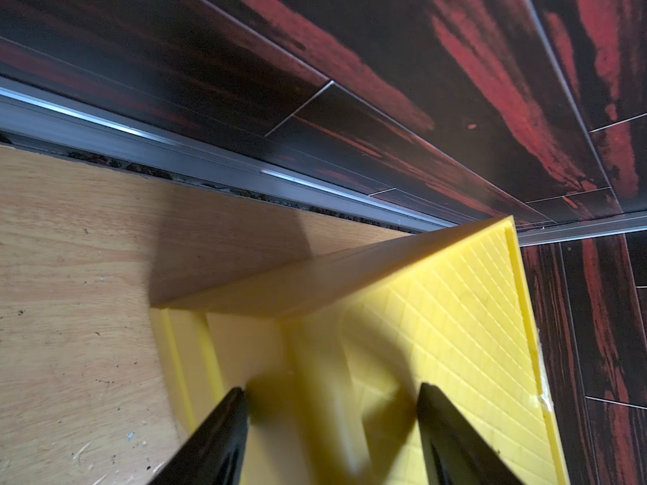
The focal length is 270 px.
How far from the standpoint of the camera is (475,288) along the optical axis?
13.0cm

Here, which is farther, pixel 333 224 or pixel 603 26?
pixel 333 224

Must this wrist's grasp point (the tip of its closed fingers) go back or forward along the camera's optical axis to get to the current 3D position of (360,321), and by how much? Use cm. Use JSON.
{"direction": "back", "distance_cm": 1.9}

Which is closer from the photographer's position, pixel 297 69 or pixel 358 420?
pixel 358 420

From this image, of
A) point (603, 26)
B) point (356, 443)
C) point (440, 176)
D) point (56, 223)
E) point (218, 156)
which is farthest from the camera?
point (440, 176)

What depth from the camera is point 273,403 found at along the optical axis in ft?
0.248

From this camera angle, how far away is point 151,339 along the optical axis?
232mm

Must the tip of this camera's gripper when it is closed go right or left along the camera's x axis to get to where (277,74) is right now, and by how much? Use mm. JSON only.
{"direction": "left", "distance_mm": 34}

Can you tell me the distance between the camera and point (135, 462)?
0.213 metres

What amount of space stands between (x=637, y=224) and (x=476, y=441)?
0.877 m

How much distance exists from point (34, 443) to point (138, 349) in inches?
2.84

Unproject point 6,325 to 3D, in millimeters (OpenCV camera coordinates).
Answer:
(-209, 52, 183)

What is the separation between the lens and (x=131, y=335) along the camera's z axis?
0.733ft

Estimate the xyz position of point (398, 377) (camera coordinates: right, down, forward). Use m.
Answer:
(0.023, 0.039, 0.082)

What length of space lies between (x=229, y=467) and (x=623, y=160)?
496 mm

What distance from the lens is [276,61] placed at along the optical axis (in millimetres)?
179

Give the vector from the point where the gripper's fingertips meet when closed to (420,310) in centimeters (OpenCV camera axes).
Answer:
(3.2, -2.9, 0.1)

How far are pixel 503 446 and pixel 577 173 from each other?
15.60 inches

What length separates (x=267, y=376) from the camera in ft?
0.247

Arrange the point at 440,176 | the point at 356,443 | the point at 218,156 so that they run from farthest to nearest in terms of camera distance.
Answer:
the point at 440,176
the point at 218,156
the point at 356,443

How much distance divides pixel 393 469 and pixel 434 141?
27.6 centimetres

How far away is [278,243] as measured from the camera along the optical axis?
0.327m

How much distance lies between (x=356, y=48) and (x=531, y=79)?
132mm

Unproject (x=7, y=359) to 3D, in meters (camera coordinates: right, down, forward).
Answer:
(-0.207, 0.071, 0.181)

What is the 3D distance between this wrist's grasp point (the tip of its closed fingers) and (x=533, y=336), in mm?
154

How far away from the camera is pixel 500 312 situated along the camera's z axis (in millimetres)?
149

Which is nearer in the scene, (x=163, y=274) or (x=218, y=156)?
(x=163, y=274)
